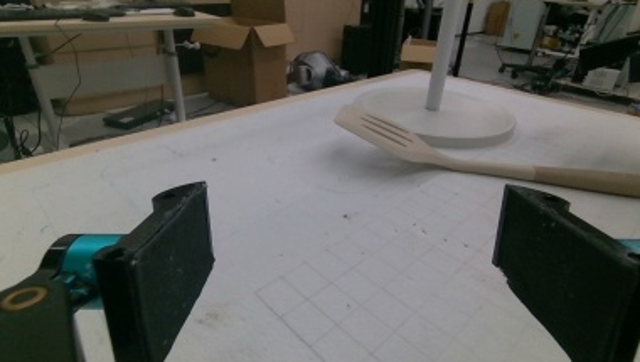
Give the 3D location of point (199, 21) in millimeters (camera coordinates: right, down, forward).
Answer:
(-496, -658, 1500)

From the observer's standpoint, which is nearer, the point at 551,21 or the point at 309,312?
the point at 309,312

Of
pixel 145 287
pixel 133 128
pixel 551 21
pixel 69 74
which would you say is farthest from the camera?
pixel 551 21

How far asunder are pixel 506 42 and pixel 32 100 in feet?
14.763

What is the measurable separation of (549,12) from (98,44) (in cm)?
406.4

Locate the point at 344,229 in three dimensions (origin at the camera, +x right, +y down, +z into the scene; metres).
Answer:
(0.018, 0.036, 0.271)

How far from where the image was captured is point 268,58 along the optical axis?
228.0 centimetres

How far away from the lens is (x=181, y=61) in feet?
7.941

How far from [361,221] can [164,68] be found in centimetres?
186.7

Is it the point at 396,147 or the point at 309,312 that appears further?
the point at 396,147

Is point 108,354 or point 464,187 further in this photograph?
point 464,187

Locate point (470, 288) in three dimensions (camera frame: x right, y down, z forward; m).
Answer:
(0.092, 0.066, 0.223)

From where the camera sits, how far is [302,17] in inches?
121.50

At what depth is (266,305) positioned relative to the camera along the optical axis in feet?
0.675

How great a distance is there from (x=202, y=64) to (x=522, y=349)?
8.719ft

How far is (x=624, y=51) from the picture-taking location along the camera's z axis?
0.355m

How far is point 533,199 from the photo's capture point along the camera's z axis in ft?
0.286

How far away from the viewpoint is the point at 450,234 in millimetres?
270

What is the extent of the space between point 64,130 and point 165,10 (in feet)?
3.290

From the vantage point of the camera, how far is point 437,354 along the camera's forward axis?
183mm

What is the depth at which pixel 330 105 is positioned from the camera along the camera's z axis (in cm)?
52.7

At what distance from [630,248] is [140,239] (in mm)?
89

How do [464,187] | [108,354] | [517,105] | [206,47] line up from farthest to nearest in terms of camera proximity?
[206,47] > [517,105] > [464,187] > [108,354]
